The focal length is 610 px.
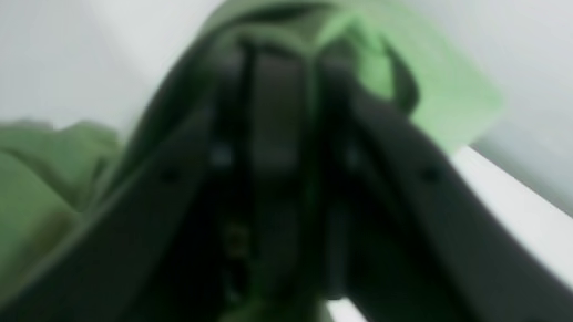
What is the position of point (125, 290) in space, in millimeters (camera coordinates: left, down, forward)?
(17, 14, 66)

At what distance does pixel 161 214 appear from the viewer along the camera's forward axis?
0.08 meters

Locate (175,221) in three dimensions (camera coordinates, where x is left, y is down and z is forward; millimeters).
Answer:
(14, 7, 77)

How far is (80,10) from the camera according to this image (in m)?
0.51

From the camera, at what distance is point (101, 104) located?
471 millimetres

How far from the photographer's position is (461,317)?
64mm

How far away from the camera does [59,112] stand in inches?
17.97

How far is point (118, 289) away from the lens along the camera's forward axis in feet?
0.22

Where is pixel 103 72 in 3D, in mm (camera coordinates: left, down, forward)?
(146, -71, 485)

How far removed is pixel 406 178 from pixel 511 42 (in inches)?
21.11

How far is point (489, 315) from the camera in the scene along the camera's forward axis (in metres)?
0.06

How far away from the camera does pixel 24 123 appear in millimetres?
444

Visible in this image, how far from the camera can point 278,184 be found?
0.306 feet
